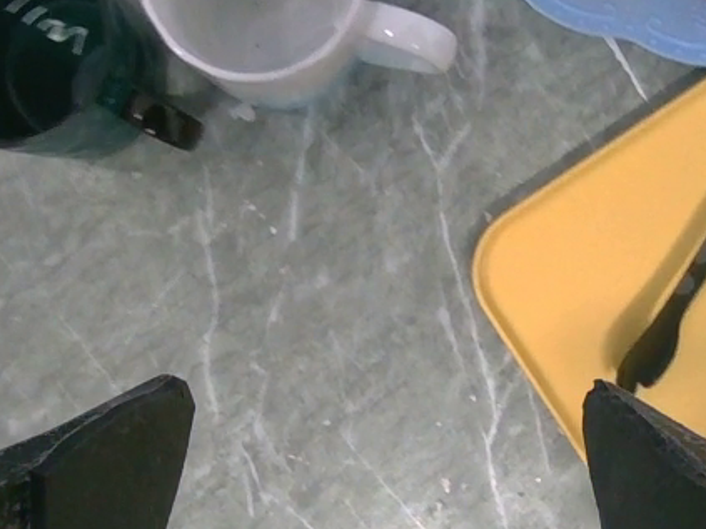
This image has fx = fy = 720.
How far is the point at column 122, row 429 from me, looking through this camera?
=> From where the picture was taken, the point at column 122, row 429 is about 117mm away.
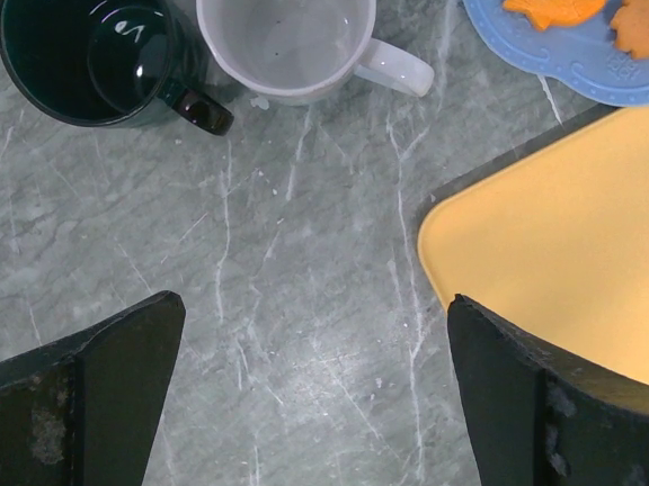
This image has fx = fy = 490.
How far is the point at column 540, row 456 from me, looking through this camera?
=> From where the picture was taken, the point at column 540, row 456 is about 82mm away.
